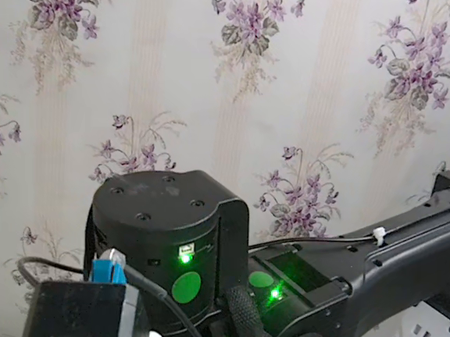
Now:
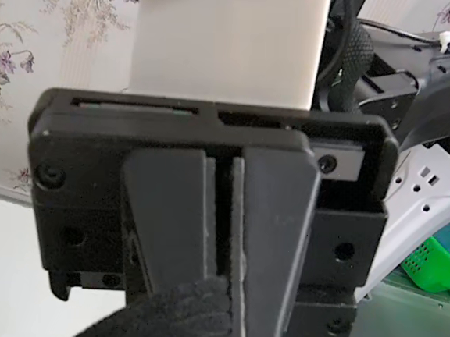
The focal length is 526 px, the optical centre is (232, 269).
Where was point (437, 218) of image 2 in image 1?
out of view
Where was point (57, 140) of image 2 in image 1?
moved
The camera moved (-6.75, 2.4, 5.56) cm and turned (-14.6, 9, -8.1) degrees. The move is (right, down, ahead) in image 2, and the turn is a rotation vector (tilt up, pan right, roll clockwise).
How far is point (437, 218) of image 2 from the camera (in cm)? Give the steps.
Match in image 1: out of view, so can't triangulate
Estimated depth ≈ 44.7 cm
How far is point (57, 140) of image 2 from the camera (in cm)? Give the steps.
Match in image 1: it moved, so can't triangulate
Estimated depth ≈ 13.0 cm
